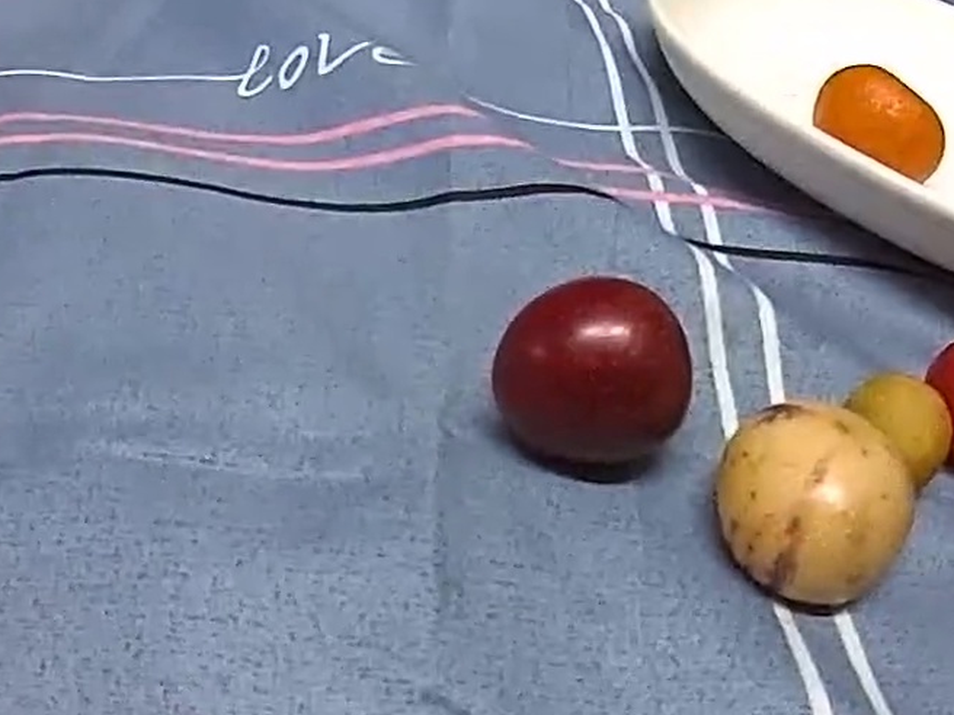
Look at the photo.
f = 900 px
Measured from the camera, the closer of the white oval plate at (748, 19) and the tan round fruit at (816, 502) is the tan round fruit.
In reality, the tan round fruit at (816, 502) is 38 mm wide.
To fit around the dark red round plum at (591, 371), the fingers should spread 39 mm.
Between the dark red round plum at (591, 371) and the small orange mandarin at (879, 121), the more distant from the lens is the small orange mandarin.
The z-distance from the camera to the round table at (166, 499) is 157 mm.
